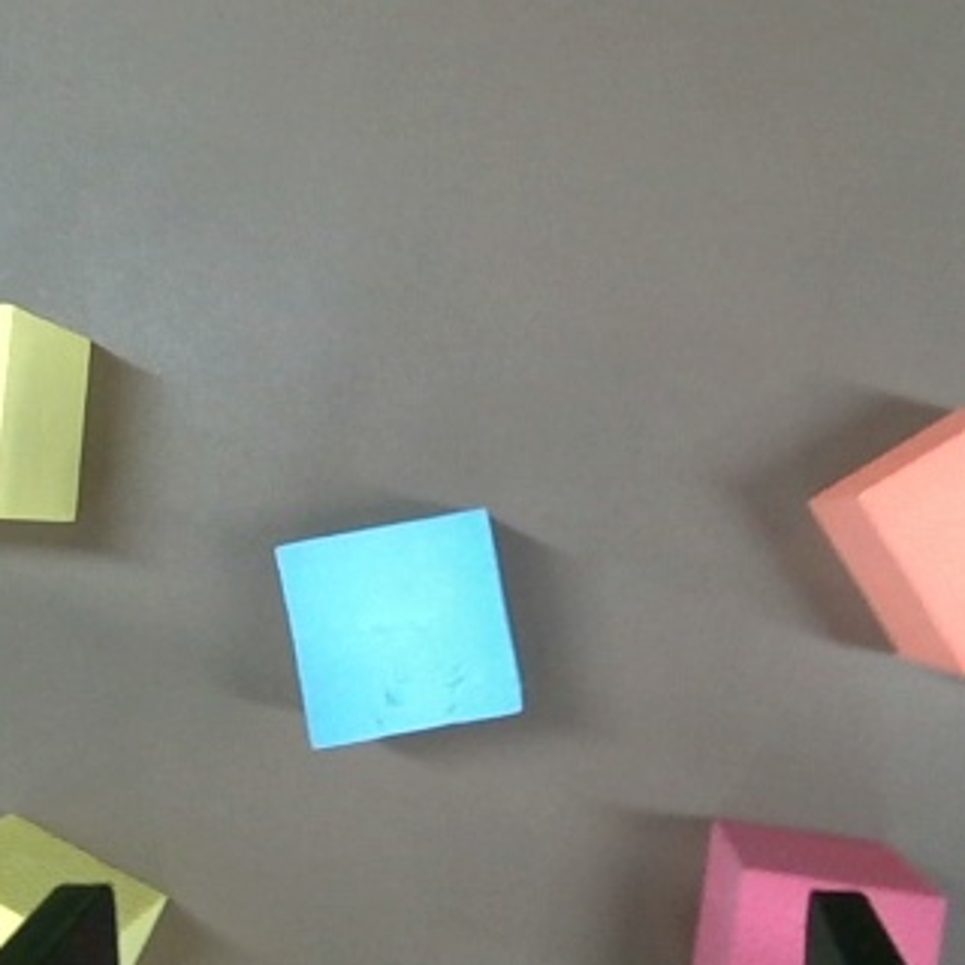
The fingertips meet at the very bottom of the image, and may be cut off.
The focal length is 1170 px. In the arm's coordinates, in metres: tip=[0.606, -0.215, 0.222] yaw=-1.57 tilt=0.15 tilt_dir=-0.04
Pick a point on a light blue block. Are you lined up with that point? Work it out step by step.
Light blue block: pixel (399, 628)
Where the gripper would land: (501, 740)
Gap right in the picture: about -0.027 m
Gap up in the picture: about 0.040 m
Picture right, in the arm's axes = (cos(yaw), sin(yaw)) = (cos(-1.57), sin(-1.57)) = (0.001, -1.000)
Picture up, in the arm's axes = (-sin(yaw), cos(yaw)) = (1.000, 0.001)
Move = gap right * picture right + gap up * picture up = -0.027 * (0.001, -1.000) + 0.040 * (1.000, 0.001) = (0.040, 0.027) m
New position = tip + move = (0.606, -0.215) + (0.040, 0.027) = (0.646, -0.188) m
Length of the move = sqrt(0.040^2 + 0.027^2) = 0.048 m
Lined up (within 0.02 m)? 0.048 >= 0.02, so no
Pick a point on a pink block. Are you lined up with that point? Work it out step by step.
Pink block: pixel (761, 870)
Where the gripper would land: (501, 740)
Gap right in the picture: about 0.076 m
Gap up in the picture: about -0.031 m
Picture right, in the arm's axes = (cos(yaw), sin(yaw)) = (cos(-1.57), sin(-1.57)) = (0.001, -1.000)
Picture up, in the arm's axes = (-sin(yaw), cos(yaw)) = (1.000, 0.001)
Move = gap right * picture right + gap up * picture up = 0.076 * (0.001, -1.000) + (-0.031) * (1.000, 0.001) = (-0.031, -0.076) m
New position = tip + move = (0.606, -0.215) + (-0.031, -0.076) = (0.575, -0.291) m
Length of the move = sqrt((-0.031)^2 + (-0.076)^2) = 0.082 m
Lined up (within 0.02 m)? 0.082 >= 0.02, so no
